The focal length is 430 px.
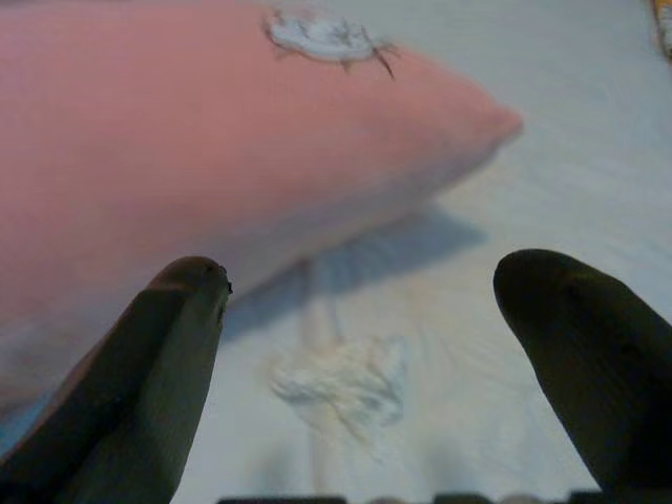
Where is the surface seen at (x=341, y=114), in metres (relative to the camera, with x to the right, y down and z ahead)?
(0.003, -0.066, 0.213)

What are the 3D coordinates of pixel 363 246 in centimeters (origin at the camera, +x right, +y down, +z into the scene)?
(2.1, -0.1, 31.6)

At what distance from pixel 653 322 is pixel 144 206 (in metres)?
0.171

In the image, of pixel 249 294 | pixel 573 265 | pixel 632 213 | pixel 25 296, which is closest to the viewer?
pixel 573 265

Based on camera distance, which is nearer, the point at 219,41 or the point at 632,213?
the point at 219,41

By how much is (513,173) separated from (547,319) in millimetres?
350

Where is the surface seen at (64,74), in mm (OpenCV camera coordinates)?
(-118, -76, 187)

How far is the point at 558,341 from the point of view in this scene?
8.1cm

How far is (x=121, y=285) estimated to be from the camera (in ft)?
0.592

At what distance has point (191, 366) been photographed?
7.8cm

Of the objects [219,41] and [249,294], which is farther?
[249,294]

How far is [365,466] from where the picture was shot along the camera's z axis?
8.48 inches

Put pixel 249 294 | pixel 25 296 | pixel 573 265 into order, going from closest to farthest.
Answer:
pixel 573 265 → pixel 25 296 → pixel 249 294

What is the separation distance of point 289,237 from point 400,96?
3.79 inches

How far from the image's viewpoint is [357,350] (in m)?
0.237

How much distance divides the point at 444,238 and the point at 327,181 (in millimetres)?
152

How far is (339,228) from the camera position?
235mm

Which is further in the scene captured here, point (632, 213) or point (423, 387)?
point (632, 213)

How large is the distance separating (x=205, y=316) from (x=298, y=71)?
0.552ft

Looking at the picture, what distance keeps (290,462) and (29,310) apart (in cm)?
13.6

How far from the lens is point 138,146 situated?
0.180 metres

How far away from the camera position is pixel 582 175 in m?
0.405

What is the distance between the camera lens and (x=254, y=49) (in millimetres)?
222
